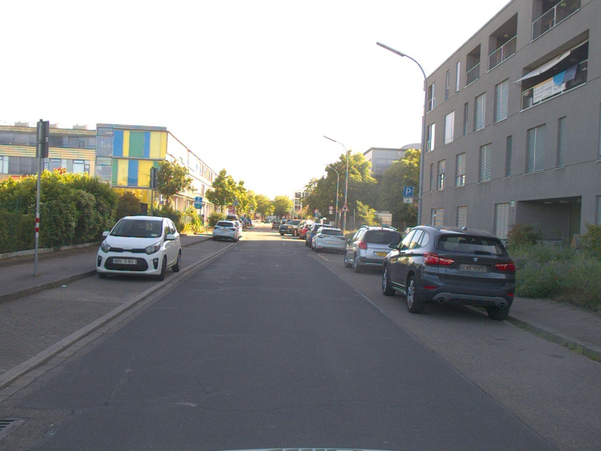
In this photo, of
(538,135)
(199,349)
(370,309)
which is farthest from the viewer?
(538,135)

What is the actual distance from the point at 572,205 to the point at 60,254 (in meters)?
29.8

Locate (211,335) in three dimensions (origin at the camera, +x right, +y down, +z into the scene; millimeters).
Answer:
(-1255, 1465, 8519)

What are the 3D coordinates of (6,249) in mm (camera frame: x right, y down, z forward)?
(-7501, 576, 15359)

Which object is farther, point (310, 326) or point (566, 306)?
point (566, 306)

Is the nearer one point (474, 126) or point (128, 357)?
point (128, 357)

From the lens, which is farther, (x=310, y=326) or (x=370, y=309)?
(x=370, y=309)

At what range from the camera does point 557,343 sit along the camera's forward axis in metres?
9.47

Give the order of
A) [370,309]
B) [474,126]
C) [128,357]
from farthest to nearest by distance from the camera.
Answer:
1. [474,126]
2. [370,309]
3. [128,357]

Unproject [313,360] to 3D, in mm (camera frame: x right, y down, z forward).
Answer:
(149, 1495, 7103)

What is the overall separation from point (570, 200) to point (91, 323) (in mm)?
30905

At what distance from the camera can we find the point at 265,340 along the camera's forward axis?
27.0 ft

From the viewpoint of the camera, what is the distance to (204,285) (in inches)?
570

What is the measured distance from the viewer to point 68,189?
19.7 meters

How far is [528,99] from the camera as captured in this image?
36406 mm

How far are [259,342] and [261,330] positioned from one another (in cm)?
88

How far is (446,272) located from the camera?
35.3 ft

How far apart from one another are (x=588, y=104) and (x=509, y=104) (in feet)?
31.8

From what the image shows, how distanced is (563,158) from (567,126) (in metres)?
1.55

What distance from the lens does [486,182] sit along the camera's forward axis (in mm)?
41817

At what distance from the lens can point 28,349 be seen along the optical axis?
7.05m

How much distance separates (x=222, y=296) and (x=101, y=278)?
12.2 ft

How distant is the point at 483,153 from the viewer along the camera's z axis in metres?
43.0
